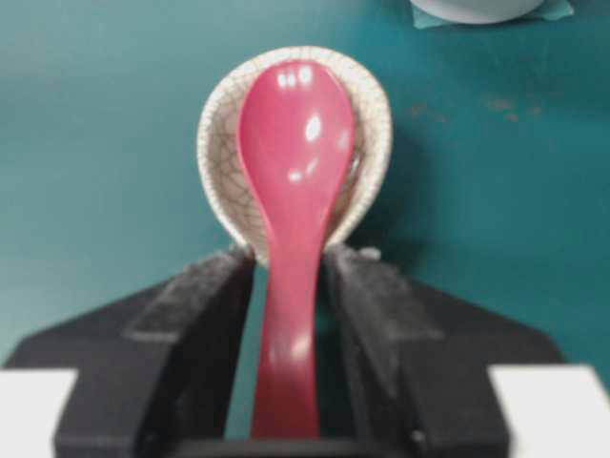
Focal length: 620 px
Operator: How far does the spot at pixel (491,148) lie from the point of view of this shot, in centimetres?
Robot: 22.5
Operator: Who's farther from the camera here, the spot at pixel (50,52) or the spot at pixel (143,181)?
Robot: spot at pixel (50,52)
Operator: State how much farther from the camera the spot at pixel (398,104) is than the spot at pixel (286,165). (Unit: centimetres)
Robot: 4.6
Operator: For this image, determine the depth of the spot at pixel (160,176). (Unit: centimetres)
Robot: 23.1
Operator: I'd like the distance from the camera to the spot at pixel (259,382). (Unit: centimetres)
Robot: 15.3
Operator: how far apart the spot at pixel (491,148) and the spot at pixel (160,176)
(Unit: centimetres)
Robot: 12.2
